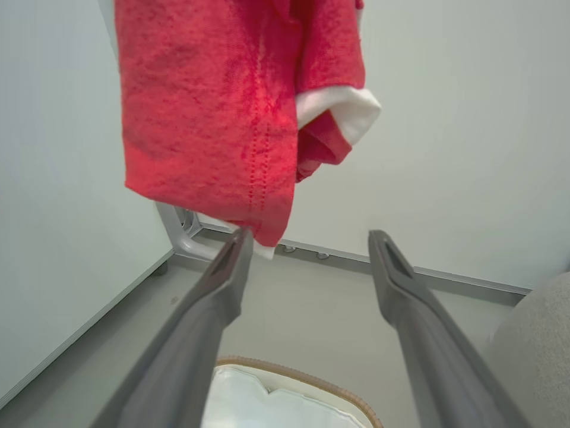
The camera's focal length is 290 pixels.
Need to know if point (371,390) is further from the camera than point (411,241). (Y/N)
Answer: N
Depth-wise, which is further back, point (63,371) or point (82,88)?
Answer: point (63,371)
How far is point (325,151) from where the picture was taken? Measure in mm.
Answer: 153
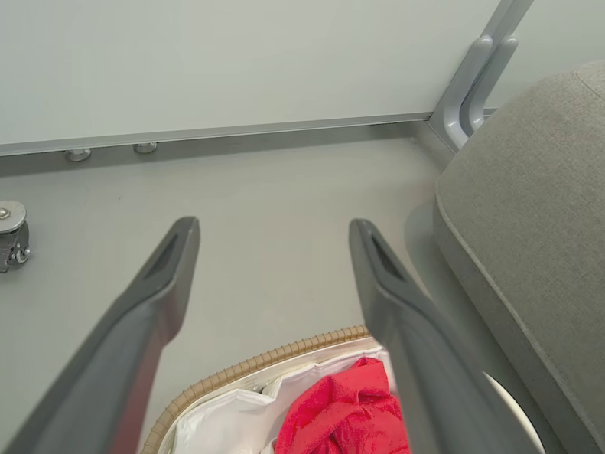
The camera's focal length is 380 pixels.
Need to know if point (419,173) is further from the camera than point (529,191). (Y/N)
Answer: Y
Depth-wise, which is further back, point (224,422) or point (402,367)?
Answer: point (224,422)
How far is point (319,255) from where the picture was taken? Measure in mm.
Answer: 582
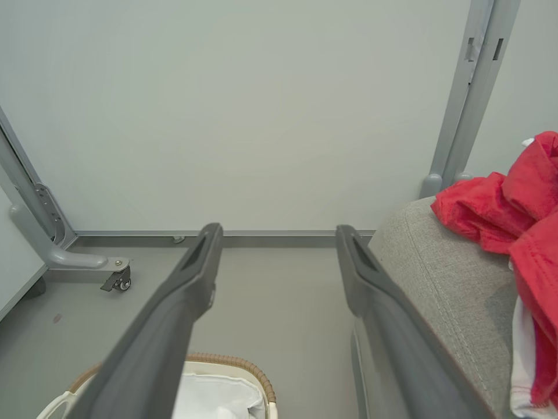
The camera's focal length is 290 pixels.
Need to know if point (309,251) is further from the camera than point (256,54). (Y/N)
Answer: Y
How far is point (46,116) from where the picture was taken? Measure in mm.
Answer: 609
